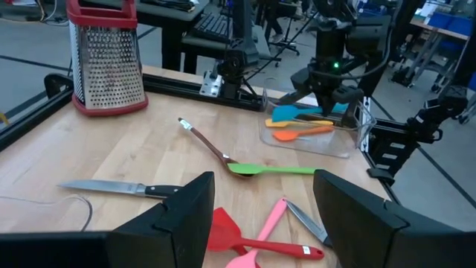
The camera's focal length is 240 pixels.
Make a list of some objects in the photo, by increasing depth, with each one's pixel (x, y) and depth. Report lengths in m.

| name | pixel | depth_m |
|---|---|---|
| red spatula | [222, 237] | 0.320 |
| clear plastic tray | [74, 213] | 0.333 |
| red spatula | [220, 217] | 0.370 |
| knife | [137, 189] | 0.375 |
| knife | [320, 233] | 0.377 |
| green spatula | [239, 168] | 0.454 |
| brown wooden spoon | [224, 159] | 0.474 |
| orange spatula | [288, 135] | 0.599 |
| blue spatula | [288, 112] | 0.655 |
| clear plastic tray | [346, 137] | 0.661 |
| black keyboard | [210, 27] | 0.992 |

